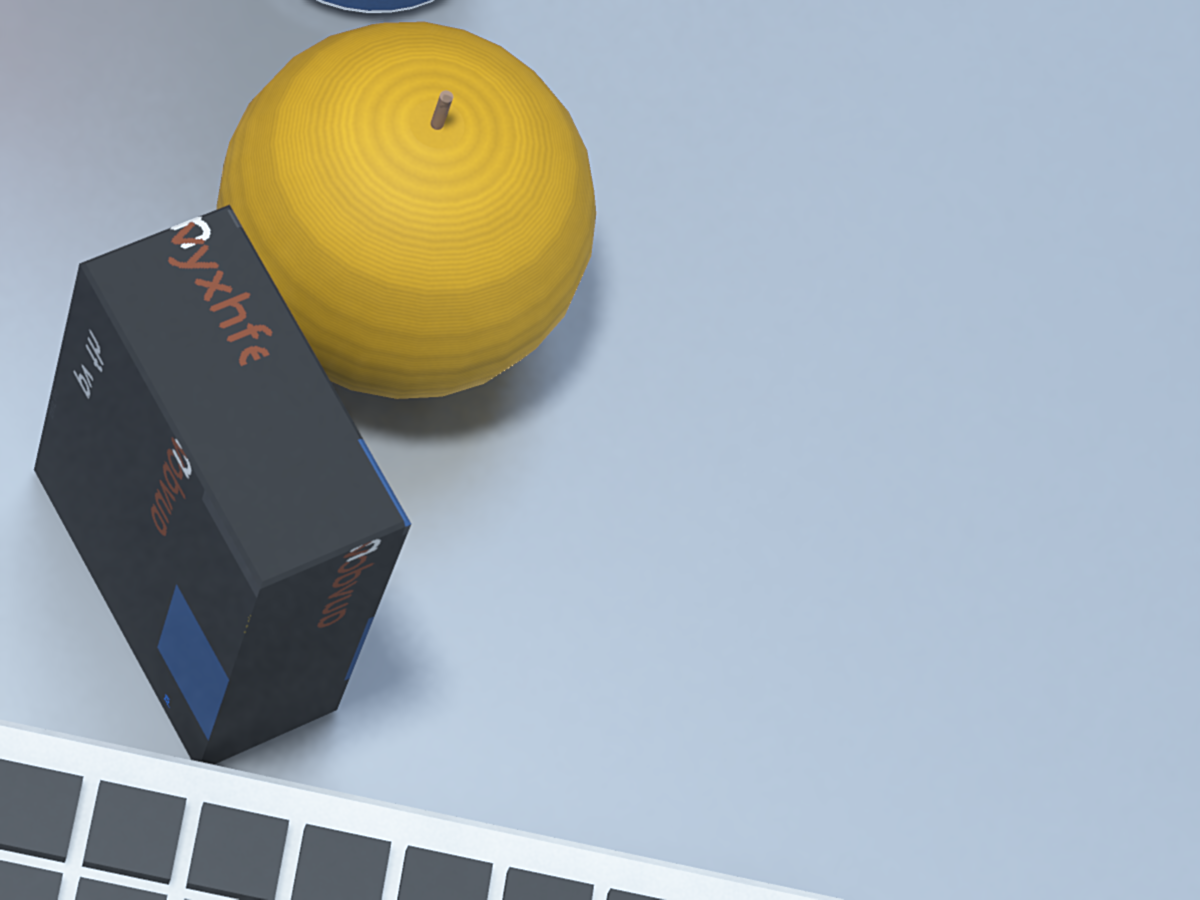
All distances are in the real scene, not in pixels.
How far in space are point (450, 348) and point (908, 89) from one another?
0.14m

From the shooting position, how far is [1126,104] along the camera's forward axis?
956 millimetres

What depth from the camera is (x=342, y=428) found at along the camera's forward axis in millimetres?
790

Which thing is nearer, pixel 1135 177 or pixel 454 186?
pixel 454 186

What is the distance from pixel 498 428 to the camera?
89.3 centimetres

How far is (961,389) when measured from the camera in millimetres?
918

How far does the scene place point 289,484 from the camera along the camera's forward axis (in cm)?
78.3

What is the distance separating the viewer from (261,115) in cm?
85.4

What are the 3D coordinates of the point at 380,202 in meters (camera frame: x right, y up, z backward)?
(-0.040, 0.045, -0.837)

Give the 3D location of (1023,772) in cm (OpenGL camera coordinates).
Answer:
(8.2, -6.2, -88.4)

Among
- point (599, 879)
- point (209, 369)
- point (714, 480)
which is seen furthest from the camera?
point (714, 480)

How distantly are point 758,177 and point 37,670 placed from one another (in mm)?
185

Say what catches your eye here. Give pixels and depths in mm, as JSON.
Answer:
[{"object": "box", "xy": [216, 486], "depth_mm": 780}]

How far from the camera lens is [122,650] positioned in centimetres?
85.6

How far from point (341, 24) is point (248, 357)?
15.1cm

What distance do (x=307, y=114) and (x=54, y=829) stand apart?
0.14 m

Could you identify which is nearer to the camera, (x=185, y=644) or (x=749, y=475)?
(x=185, y=644)

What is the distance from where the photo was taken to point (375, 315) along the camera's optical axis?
2.765 feet
